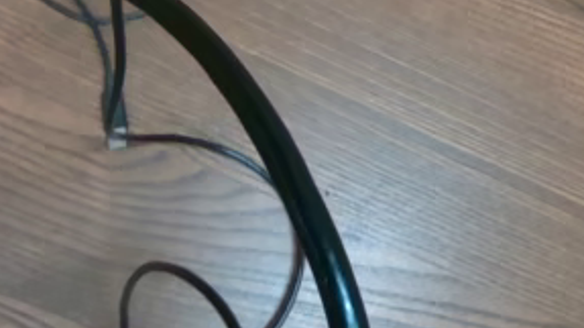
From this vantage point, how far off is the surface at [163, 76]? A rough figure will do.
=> Approx. 47 cm
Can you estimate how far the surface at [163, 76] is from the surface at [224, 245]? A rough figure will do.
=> Approx. 12 cm
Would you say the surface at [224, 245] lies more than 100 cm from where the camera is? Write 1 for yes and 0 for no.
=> 0
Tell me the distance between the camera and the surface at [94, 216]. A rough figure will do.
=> Approx. 45 cm
